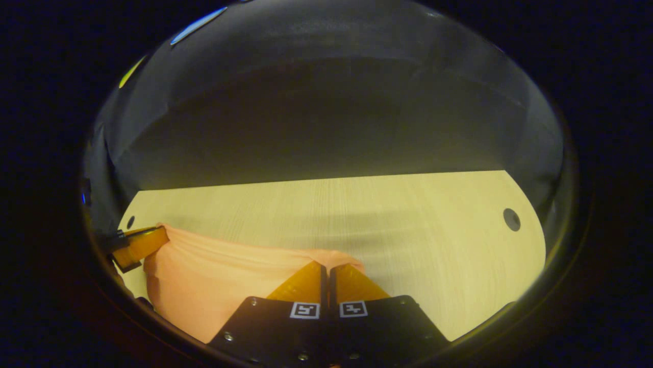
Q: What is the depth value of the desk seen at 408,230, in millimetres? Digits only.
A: 192
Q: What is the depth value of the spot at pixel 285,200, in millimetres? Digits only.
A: 265
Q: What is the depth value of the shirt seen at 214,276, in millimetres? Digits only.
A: 155
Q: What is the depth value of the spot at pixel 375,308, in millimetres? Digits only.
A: 58
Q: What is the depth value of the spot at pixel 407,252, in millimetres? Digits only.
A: 168
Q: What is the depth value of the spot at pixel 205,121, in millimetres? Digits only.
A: 188
